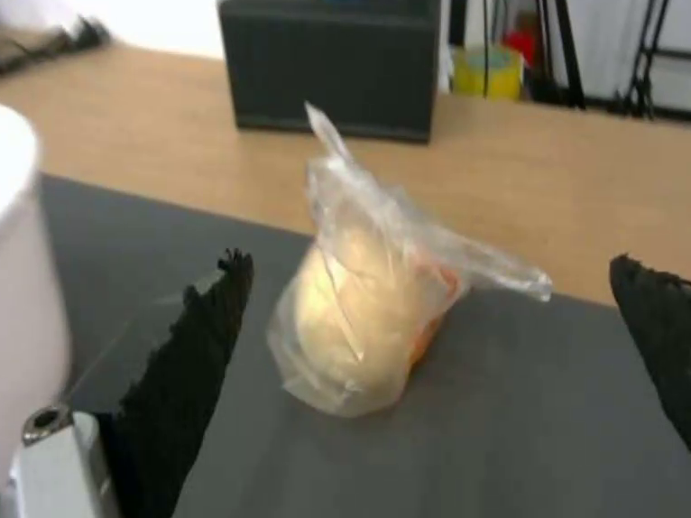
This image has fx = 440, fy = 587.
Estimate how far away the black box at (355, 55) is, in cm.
41.1
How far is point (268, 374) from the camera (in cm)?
24.3
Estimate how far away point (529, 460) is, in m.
0.212
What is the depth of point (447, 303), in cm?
20.9
